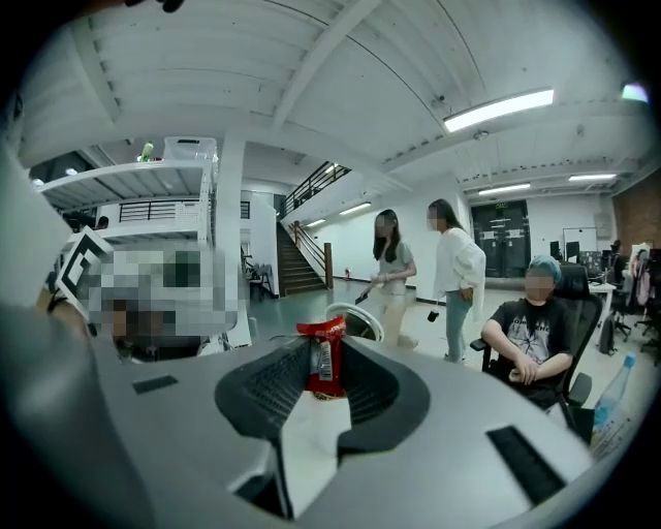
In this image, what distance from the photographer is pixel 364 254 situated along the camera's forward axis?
188.88 inches

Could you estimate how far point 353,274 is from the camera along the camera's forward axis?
5.201m

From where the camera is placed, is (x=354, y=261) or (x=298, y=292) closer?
(x=298, y=292)

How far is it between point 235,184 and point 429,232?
3.672m

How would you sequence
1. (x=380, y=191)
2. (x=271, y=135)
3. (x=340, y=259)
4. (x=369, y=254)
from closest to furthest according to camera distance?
1. (x=271, y=135)
2. (x=380, y=191)
3. (x=369, y=254)
4. (x=340, y=259)

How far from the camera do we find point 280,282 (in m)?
3.794

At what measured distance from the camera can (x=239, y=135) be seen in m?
1.240

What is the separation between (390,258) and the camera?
1.201 meters

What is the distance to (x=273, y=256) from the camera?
11.580 feet

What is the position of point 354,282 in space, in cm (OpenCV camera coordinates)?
(85.3, 65.5, 489.3)

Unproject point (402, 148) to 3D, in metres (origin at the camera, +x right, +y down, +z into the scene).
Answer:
(1.194, -1.831, 2.035)

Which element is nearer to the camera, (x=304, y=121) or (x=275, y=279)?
(x=304, y=121)

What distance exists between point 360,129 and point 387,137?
44.3 cm

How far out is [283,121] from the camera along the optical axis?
131.2cm

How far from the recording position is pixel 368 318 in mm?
266

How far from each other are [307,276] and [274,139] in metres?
3.337

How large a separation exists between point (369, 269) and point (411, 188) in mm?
2536
